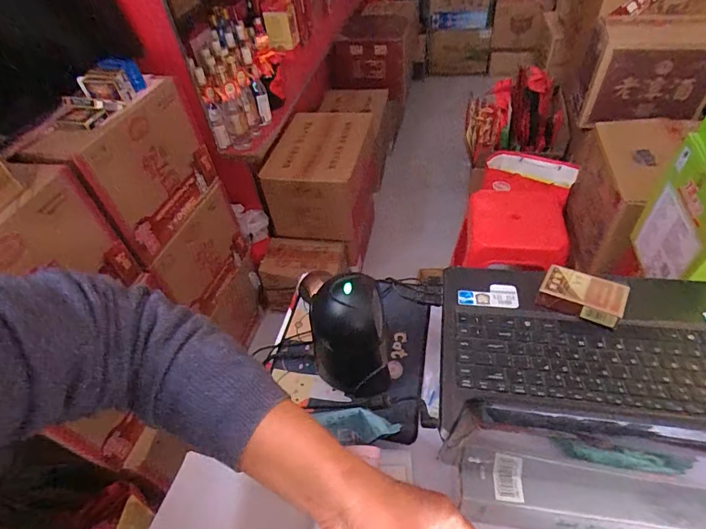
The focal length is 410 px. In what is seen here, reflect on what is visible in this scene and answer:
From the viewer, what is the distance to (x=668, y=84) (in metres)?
1.26

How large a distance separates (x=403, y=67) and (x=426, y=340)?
6.927 feet

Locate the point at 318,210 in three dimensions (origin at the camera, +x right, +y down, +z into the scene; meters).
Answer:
(-0.122, -0.193, 1.462)

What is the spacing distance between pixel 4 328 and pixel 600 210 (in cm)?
130.1

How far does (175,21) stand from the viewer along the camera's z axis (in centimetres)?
124.5

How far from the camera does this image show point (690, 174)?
2.408 ft

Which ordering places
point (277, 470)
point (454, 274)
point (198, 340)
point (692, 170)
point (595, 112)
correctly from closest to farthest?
point (277, 470)
point (198, 340)
point (454, 274)
point (692, 170)
point (595, 112)

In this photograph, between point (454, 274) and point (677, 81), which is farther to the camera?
point (677, 81)

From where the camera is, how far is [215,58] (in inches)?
50.68

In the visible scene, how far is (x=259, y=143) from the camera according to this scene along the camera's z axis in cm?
139.8

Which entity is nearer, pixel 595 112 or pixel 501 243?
pixel 501 243

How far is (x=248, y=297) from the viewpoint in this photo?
5.165ft

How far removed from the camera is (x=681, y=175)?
75.4 cm

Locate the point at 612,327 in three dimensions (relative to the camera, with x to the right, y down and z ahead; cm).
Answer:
(29.5, 7.1, 46.5)

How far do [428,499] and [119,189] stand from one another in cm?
105.4

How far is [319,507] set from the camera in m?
0.26

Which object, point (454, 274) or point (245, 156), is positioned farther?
point (245, 156)

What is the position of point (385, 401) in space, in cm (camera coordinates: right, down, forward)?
(3.7, 15.3, 45.6)

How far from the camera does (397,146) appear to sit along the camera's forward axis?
7.643ft

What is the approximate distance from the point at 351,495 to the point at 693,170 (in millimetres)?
833

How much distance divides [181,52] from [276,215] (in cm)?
59.1

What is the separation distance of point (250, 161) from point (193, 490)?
1178mm

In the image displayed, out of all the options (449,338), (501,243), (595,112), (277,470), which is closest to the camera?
(277,470)
